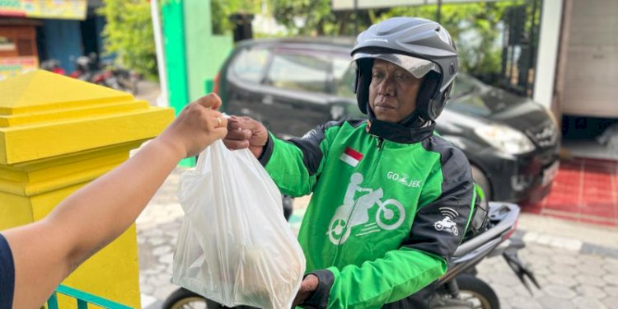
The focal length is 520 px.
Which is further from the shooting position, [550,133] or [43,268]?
[550,133]

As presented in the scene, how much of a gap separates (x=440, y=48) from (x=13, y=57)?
646 inches

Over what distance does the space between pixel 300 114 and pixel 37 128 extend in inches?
164

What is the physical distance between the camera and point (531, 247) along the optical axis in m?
4.27

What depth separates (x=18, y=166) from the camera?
1.33 meters

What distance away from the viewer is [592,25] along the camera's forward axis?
7496 mm

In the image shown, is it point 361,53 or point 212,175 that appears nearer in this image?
point 212,175

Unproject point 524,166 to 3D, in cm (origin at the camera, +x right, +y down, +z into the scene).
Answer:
(194, 11, 468)

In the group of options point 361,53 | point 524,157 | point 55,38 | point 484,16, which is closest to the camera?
point 361,53

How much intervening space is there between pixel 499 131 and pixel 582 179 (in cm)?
230

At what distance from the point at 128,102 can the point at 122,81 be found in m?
14.2

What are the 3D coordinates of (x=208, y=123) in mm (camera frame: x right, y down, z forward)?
(-197, -61, 1013)

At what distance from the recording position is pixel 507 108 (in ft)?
17.2

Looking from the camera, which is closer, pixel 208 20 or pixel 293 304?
pixel 293 304

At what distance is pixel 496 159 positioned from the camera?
4629 millimetres

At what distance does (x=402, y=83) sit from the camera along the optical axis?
5.31 ft

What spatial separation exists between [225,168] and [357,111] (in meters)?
3.84

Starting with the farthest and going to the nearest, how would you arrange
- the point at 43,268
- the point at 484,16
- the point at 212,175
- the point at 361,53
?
the point at 484,16 > the point at 361,53 > the point at 212,175 > the point at 43,268

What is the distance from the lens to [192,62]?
21.6 ft

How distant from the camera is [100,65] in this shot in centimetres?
1598

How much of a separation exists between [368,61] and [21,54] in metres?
16.3

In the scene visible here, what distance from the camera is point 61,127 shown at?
1.38m

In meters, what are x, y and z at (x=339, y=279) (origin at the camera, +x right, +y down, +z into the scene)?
(0.08, 0.33, 1.36)
